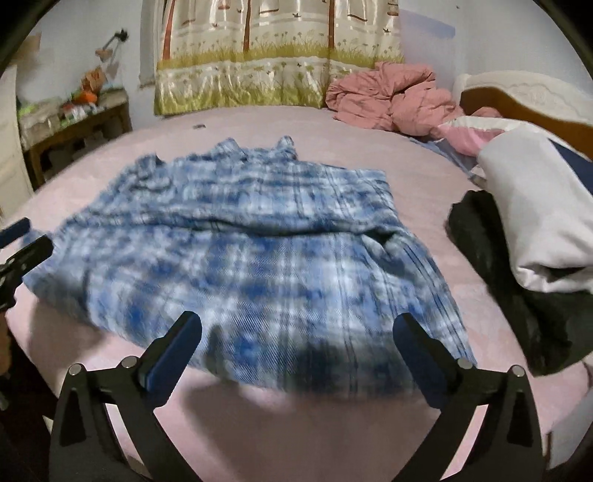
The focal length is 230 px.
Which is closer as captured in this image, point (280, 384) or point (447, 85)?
point (280, 384)

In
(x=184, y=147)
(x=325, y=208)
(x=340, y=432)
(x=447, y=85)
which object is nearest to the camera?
(x=340, y=432)

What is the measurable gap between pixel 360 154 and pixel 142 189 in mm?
496

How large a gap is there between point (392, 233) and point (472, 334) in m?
0.124

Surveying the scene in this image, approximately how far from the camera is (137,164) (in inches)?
14.92

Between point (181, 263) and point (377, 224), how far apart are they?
0.636 ft

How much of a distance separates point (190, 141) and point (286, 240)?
609 millimetres

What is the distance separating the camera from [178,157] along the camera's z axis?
50.7cm

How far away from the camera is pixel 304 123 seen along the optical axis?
2.670ft

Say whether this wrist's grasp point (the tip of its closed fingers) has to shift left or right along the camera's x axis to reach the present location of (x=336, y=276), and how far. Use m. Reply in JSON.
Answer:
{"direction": "right", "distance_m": 0.032}

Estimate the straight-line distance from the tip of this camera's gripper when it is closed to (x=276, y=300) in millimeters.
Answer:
37

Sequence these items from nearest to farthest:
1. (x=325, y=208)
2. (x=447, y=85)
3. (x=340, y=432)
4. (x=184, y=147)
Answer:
1. (x=340, y=432)
2. (x=325, y=208)
3. (x=184, y=147)
4. (x=447, y=85)

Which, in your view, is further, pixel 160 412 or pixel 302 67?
pixel 302 67

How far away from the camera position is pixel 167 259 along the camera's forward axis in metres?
0.195

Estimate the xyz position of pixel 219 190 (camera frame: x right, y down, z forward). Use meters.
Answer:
(-0.110, -0.082, 0.313)

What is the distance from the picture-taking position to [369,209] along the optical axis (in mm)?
263

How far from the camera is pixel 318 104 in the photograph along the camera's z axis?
1121mm

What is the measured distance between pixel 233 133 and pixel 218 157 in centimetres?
26.7

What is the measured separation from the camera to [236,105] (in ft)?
3.981

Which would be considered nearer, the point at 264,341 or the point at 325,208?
the point at 264,341

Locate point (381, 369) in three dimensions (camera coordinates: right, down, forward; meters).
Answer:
(0.055, 0.078, 0.123)

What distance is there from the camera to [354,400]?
4.73 inches

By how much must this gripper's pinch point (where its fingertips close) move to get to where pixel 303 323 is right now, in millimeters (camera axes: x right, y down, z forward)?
(4, 15, 19)

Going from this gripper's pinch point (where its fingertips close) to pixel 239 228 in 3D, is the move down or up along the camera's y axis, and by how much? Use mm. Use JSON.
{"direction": "up", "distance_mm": 56}

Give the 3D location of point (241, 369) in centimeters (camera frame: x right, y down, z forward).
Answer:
(-3.4, 7.7, 12.6)

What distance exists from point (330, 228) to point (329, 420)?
16.7cm

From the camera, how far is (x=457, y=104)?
26.79 inches
